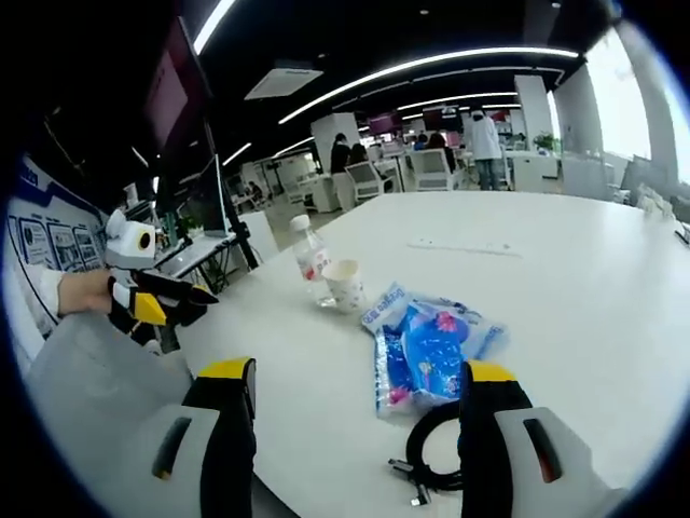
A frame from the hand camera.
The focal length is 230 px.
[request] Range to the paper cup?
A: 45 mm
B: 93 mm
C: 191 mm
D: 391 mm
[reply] D
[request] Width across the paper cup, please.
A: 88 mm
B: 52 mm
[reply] B
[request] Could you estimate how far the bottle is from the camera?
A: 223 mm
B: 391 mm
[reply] B
